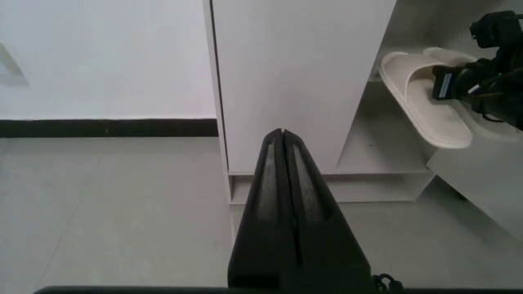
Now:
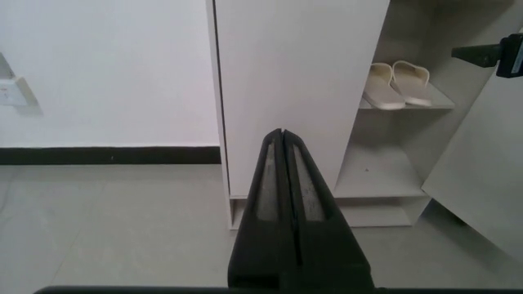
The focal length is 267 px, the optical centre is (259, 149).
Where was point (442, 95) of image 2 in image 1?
hidden
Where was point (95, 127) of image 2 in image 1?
[86, 99]
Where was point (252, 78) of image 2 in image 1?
[251, 48]
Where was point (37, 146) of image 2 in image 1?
[27, 119]
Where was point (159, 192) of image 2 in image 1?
[157, 166]
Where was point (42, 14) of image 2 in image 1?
out of view
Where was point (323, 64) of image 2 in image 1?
[330, 33]
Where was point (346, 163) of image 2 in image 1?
[349, 138]
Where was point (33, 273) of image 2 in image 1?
[34, 248]
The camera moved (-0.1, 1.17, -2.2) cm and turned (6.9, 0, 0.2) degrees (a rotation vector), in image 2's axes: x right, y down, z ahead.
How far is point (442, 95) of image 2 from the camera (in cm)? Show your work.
In image 1: hidden, so can't triangulate
Depth by eye ≈ 43.6 cm
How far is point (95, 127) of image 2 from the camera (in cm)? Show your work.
In image 1: (86, 99)
Lens distortion: small
Corrected for the turn = (86, 99) rotated by (-6.9, 0, -0.2) degrees = (88, 132)
Parallax in x = 88 − 95 = -7 px, too small to triangulate
Depth by eye ≈ 59.1 cm
